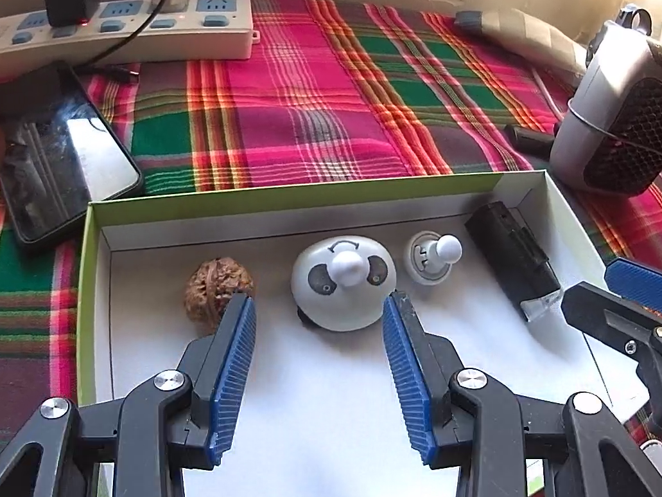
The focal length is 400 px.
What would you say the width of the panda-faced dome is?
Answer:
Around 4.5 centimeters, I'd say.
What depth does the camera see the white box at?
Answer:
14.3 centimeters from the camera.
